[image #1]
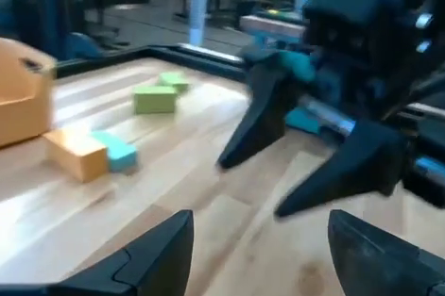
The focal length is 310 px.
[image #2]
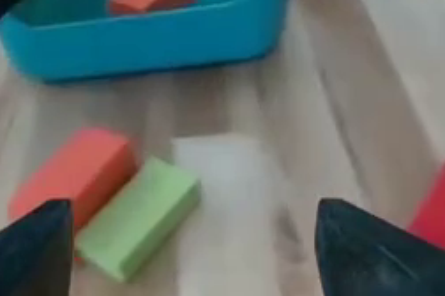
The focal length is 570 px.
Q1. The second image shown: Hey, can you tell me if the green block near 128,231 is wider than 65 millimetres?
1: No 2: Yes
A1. 1

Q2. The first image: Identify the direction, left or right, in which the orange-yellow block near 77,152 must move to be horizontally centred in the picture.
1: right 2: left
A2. 1

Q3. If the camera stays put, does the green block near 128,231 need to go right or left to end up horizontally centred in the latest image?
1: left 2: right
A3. 2

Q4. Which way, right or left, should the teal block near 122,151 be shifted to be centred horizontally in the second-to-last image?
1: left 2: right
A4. 2

